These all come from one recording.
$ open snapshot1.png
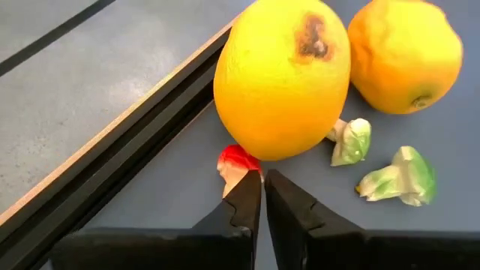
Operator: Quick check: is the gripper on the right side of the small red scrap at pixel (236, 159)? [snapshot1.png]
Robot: yes
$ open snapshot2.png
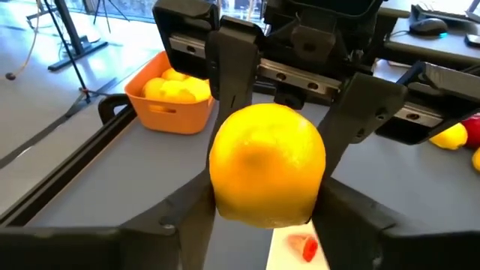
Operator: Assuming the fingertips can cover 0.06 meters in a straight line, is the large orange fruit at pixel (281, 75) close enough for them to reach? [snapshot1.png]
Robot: yes
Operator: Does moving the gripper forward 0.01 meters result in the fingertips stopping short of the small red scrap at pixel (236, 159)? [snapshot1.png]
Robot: yes
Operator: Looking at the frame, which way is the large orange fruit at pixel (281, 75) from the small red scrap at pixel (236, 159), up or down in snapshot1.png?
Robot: up
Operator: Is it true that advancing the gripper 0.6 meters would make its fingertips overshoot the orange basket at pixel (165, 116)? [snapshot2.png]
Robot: yes
